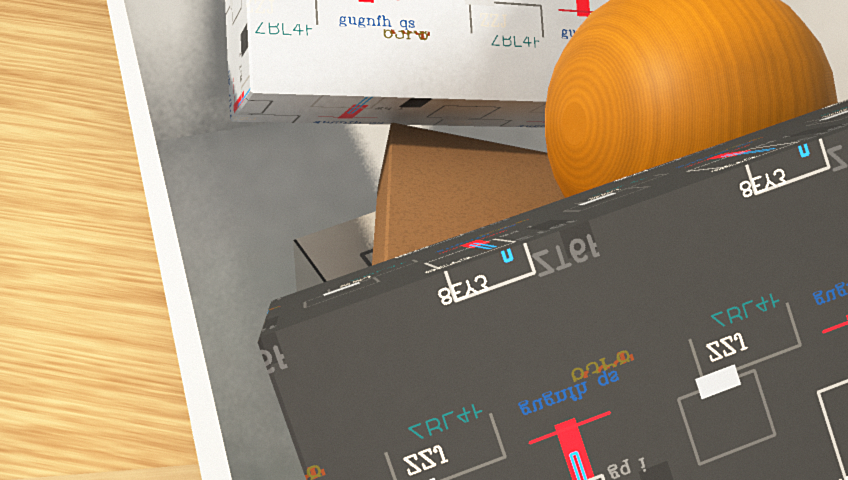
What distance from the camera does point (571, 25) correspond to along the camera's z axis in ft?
1.142

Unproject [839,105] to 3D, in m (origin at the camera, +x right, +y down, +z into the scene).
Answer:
(0.096, -0.031, 0.225)

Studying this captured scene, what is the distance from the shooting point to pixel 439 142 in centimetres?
35.1

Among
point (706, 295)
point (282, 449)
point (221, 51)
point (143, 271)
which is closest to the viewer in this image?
point (706, 295)

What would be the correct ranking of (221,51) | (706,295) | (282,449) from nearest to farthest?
(706,295) → (282,449) → (221,51)

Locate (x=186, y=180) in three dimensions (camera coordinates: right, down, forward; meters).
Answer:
(-0.102, -0.026, 0.419)

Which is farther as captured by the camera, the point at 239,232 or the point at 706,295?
the point at 239,232

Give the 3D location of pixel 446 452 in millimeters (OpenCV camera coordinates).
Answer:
(4, 35, 160)

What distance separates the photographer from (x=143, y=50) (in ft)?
1.341

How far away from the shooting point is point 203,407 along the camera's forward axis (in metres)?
0.182

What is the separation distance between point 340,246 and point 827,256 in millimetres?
206

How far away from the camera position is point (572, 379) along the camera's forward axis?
0.532ft

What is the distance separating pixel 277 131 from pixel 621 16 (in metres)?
0.223

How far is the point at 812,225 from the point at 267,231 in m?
0.264

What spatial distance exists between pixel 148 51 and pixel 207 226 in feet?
0.262

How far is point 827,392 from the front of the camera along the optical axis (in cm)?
16.8

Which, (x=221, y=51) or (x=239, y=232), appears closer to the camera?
(x=239, y=232)

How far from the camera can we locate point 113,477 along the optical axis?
310 millimetres

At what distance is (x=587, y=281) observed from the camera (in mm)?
162

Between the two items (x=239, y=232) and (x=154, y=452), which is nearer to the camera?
(x=154, y=452)

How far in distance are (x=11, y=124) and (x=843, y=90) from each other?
35.9 centimetres

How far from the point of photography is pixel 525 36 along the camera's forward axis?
1.119 ft

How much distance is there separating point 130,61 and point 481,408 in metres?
0.163
